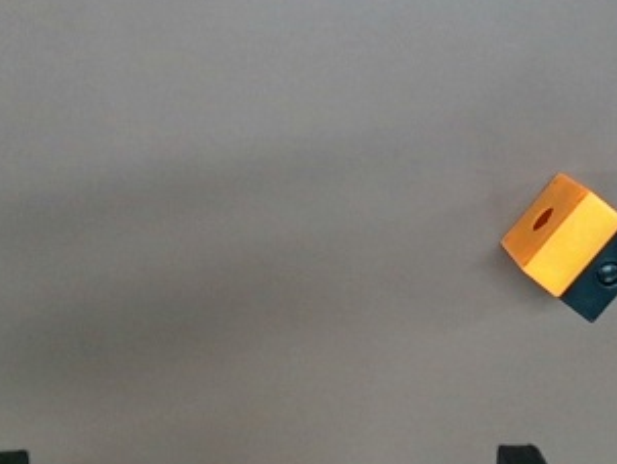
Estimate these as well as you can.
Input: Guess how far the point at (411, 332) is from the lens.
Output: 64.2 cm
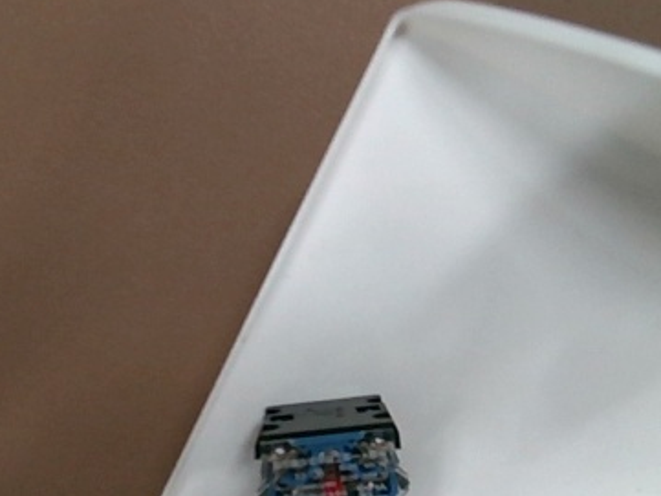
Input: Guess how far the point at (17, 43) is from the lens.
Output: 26.3 cm
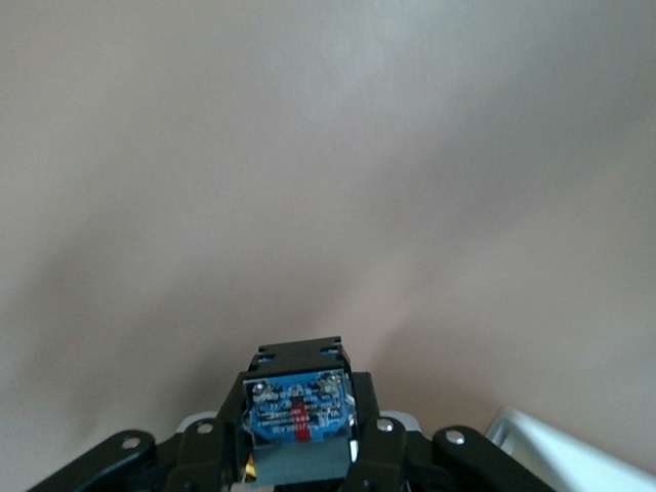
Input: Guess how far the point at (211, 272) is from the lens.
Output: 30.2 cm
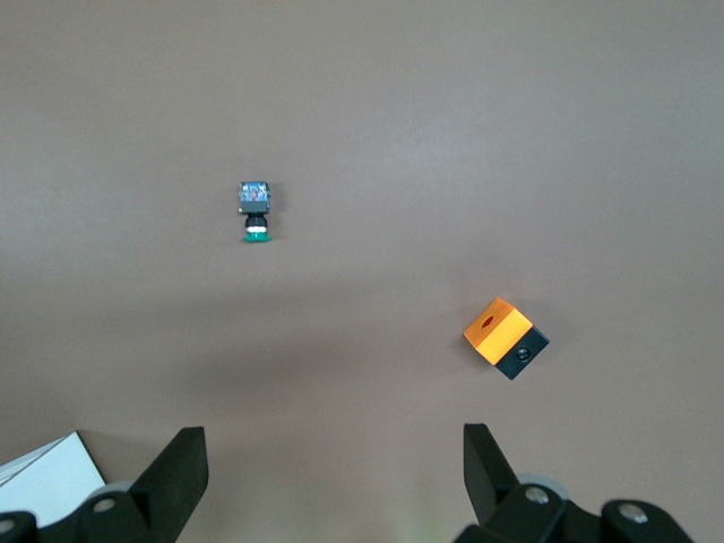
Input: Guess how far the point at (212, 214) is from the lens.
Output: 60.4 cm
